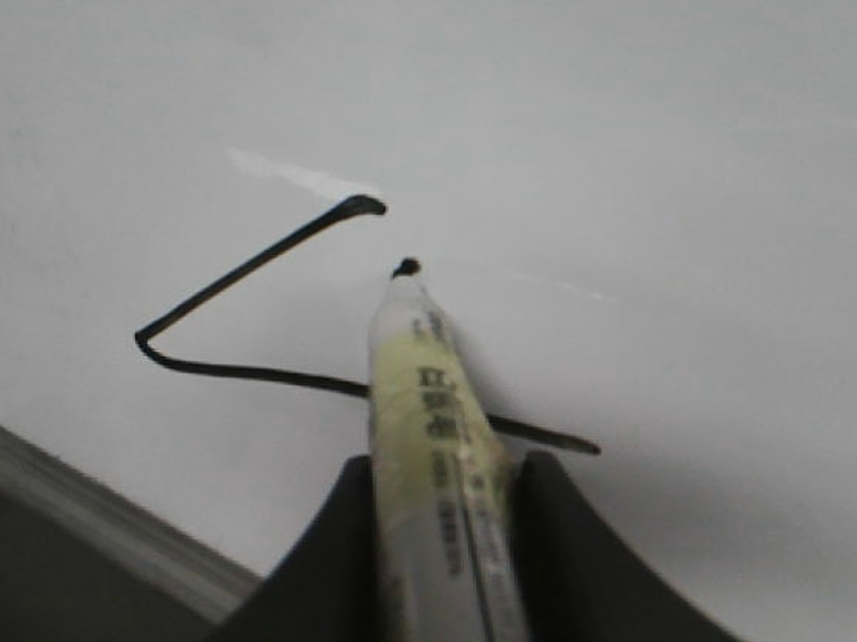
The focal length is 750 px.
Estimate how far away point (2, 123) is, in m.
0.21
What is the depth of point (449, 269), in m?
0.16
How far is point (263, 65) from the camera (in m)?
0.17
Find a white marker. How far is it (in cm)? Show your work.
Position in the image: (441, 467)
Edges: (375, 481), (510, 474)
Apparent size = sqrt((510 - 375)^2 + (481 - 474)^2) = 135 px
Physical size: about 1.9 cm
Distance from the camera = focal length * physical size / apparent size = 750 * 1.9 / 135 = 10.6 cm
